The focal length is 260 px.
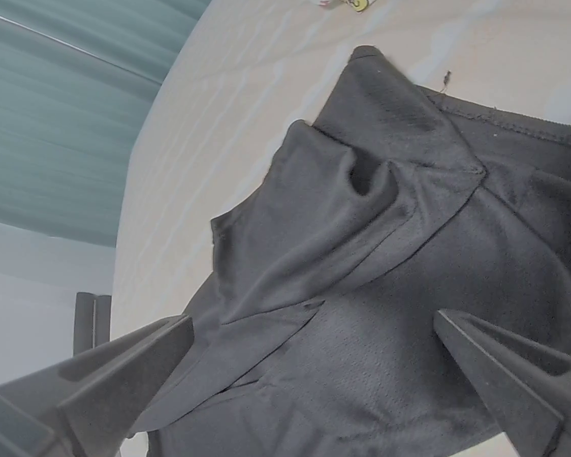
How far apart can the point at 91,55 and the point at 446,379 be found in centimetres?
183.3

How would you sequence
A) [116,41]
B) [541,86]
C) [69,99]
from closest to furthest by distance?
[541,86]
[116,41]
[69,99]

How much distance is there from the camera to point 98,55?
110.9 cm

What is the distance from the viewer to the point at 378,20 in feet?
0.513

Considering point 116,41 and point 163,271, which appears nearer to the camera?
point 163,271

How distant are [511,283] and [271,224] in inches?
6.15

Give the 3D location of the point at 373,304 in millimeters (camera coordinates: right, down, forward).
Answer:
(42, 38, 123)

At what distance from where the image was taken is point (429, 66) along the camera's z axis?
0.402 feet

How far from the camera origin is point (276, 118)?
9.22 inches

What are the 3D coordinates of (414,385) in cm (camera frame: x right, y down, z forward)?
(5.3, 6.8, 9.7)

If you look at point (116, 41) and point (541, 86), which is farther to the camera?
point (116, 41)

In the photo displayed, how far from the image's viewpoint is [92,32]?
0.993m

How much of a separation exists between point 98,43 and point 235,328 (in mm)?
1685

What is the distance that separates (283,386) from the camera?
152mm

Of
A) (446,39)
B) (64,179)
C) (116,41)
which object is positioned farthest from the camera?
(64,179)

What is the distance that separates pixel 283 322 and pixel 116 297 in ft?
2.647

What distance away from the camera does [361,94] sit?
0.145 meters

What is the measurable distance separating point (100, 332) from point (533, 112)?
8.023 ft

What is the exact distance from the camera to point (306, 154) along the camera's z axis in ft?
0.594

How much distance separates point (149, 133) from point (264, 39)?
30.36 inches

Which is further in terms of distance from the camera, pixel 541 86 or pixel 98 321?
pixel 98 321

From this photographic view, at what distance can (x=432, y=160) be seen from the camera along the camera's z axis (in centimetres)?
11.1

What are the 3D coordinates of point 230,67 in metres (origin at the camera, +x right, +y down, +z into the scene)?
(-0.091, -0.250, 0.365)
